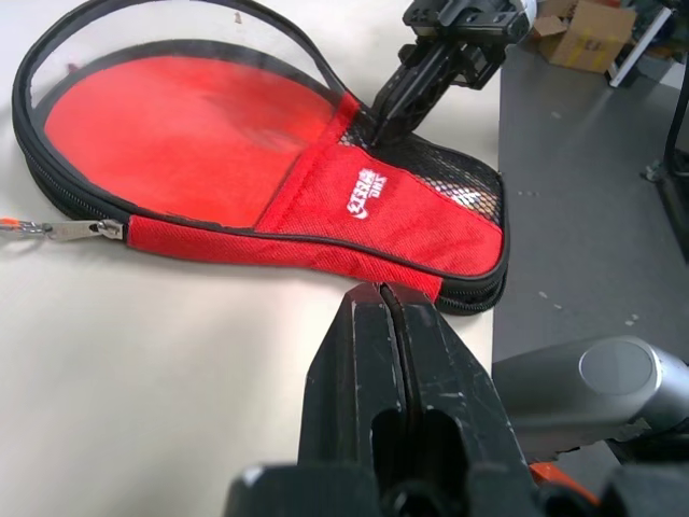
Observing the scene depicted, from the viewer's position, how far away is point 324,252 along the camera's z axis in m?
0.21

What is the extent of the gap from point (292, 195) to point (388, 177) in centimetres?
6.1

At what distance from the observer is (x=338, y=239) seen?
8.27 inches

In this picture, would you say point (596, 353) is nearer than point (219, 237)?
No

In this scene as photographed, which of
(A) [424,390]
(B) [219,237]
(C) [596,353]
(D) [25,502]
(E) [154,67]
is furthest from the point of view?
(C) [596,353]

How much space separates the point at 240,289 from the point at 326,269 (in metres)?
0.04

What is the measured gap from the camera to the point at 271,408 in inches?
6.62

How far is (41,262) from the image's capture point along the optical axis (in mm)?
179

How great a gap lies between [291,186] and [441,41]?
0.12 m

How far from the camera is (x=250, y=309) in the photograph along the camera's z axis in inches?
7.47

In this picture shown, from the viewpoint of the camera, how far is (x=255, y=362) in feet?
0.58

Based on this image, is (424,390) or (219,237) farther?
(219,237)

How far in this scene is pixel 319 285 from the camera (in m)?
0.21

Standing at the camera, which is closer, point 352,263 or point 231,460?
point 231,460

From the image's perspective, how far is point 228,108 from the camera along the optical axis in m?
0.26

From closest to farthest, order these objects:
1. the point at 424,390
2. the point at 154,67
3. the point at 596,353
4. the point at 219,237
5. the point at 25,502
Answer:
the point at 424,390 < the point at 25,502 < the point at 219,237 < the point at 154,67 < the point at 596,353

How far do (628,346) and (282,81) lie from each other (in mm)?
331

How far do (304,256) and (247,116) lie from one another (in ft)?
0.36

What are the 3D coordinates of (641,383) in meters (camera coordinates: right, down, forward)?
(0.222, 0.092, 0.312)

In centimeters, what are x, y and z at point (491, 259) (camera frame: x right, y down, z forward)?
(8.0, -0.1, 23.1)

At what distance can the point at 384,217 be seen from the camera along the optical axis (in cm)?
23.1

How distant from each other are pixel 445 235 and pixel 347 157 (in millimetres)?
74

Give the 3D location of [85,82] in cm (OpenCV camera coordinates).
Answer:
(-14.3, -9.9, 23.2)
